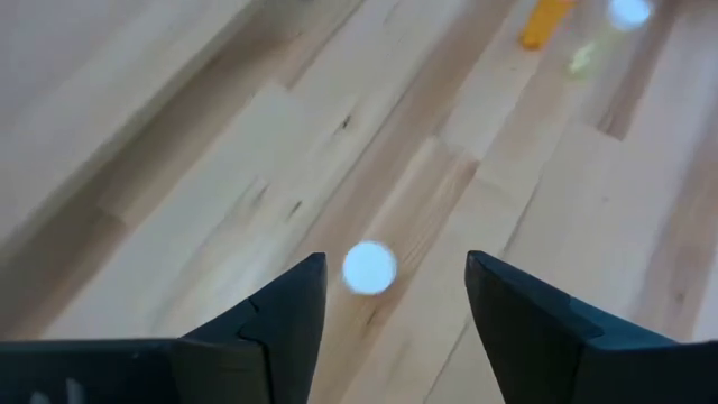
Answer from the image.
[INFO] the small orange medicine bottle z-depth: 294 millimeters
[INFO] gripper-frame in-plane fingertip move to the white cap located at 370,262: left: 6 millimeters and down: 33 millimeters
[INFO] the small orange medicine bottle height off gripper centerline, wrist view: up: 87 millimeters
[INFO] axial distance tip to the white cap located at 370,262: 65 millimeters
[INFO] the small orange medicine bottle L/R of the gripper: right
